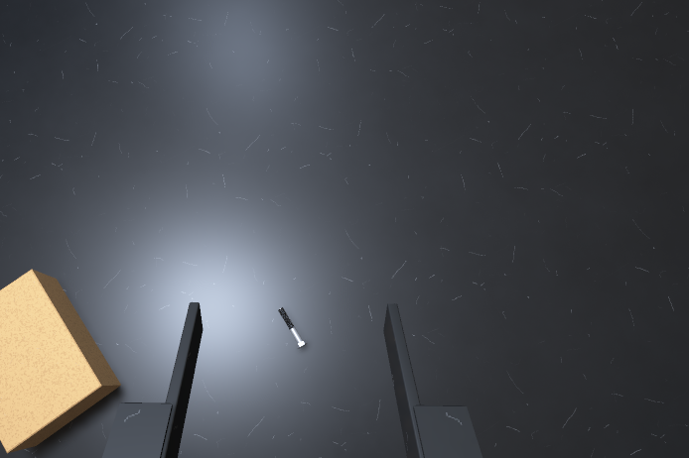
L/R offset to the box at x=30, y=360 from the tips, in centimeters?
=> left by 18.9
How much more forward travel do the fingers need to be level with the box at x=30, y=360, in centimeters?
=> 13.2
What is the projected distance from the fingertips to the bolt along the approach direction, in centimeters?
=> 17.1
The surface at x=279, y=156: left or right of the hand?
=> left
